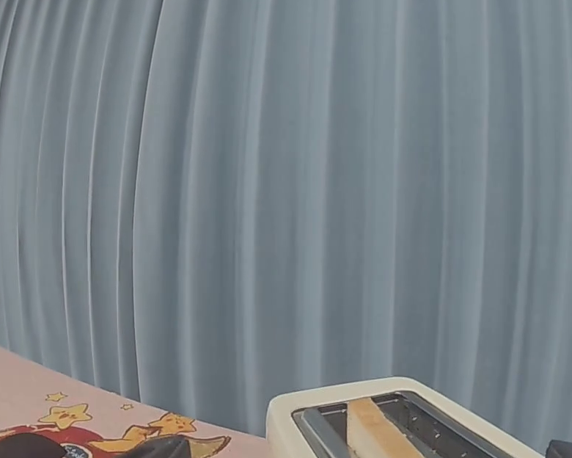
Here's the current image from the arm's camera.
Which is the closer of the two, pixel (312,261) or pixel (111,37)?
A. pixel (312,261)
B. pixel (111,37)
A
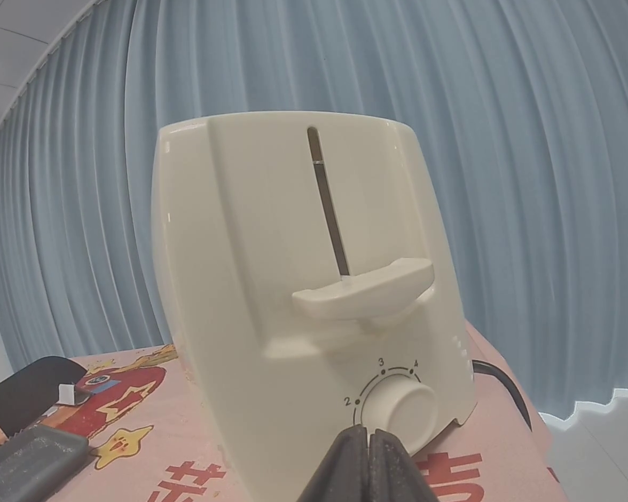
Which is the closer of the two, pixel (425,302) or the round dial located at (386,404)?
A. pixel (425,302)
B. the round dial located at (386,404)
B
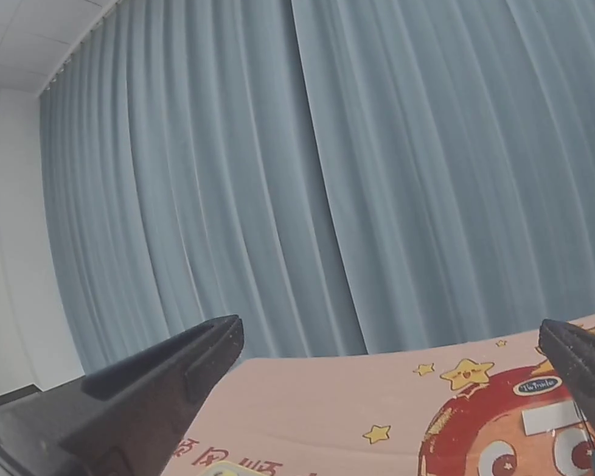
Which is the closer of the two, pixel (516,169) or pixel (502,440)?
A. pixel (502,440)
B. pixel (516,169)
A
